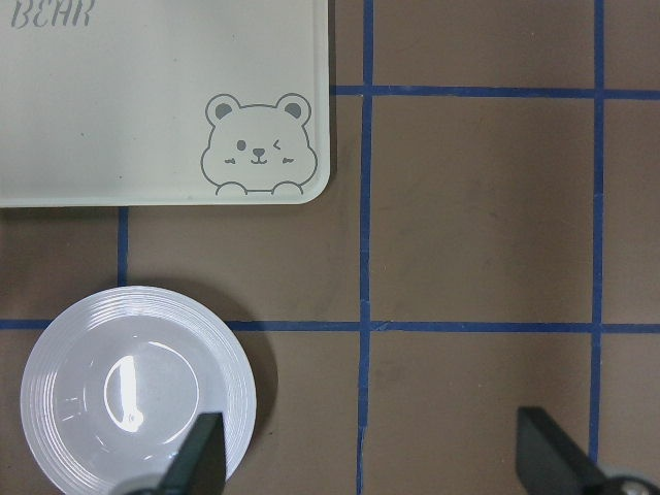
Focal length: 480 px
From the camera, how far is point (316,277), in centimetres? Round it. 49cm.
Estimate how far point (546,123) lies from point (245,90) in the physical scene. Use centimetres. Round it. 31cm.
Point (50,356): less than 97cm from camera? Yep.
